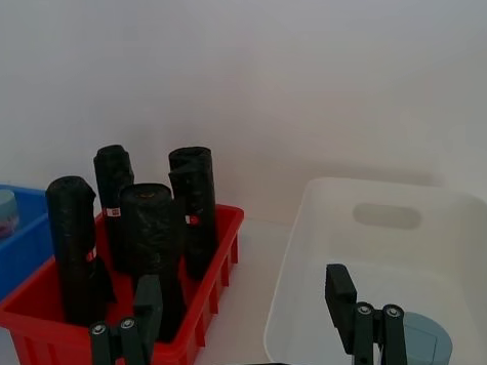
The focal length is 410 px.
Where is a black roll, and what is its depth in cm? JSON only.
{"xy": [191, 163], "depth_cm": 42.7}
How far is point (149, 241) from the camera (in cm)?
34.7
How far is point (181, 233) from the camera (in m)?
0.364
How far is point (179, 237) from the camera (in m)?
0.362
